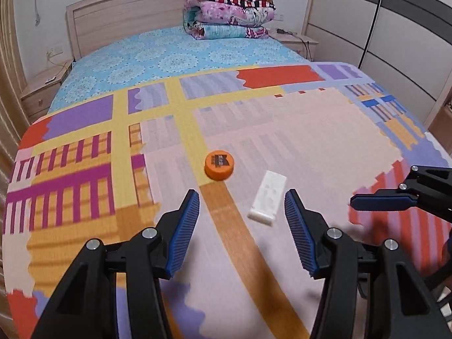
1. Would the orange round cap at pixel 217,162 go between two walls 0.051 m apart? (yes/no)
yes
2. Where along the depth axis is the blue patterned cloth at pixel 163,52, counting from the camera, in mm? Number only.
1072
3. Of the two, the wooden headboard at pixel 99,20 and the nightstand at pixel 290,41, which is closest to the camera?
wooden headboard
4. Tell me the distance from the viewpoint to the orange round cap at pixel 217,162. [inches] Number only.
7.7
